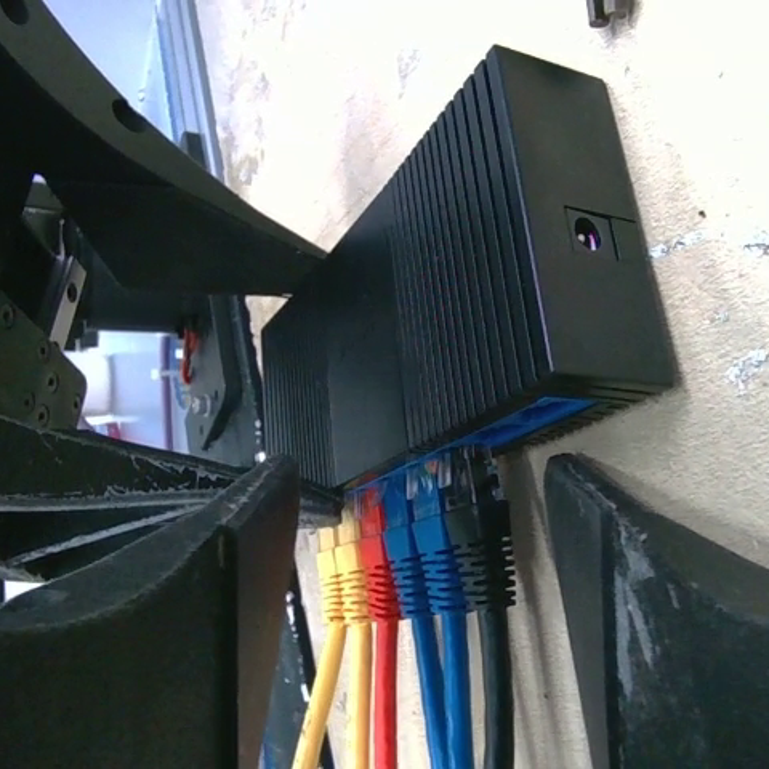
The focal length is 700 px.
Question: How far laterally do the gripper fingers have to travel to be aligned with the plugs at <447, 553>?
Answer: Right 5mm.

